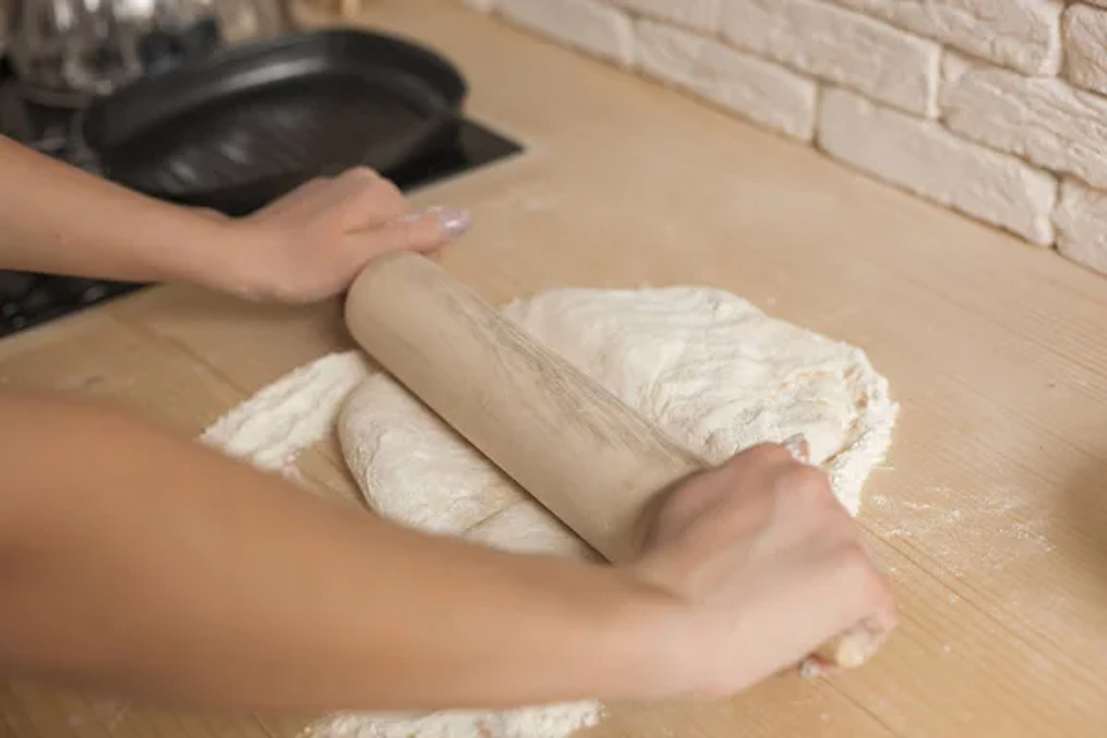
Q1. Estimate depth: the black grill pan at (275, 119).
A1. Estimated at 50.8 inches.

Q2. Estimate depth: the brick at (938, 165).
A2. Estimated at 44.3 inches.

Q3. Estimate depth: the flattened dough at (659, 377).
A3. Estimated at 37.7 inches.

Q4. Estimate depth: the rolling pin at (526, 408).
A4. Estimated at 35.1 inches.

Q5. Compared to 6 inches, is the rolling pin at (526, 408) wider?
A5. No.

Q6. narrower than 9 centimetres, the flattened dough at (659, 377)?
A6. No.

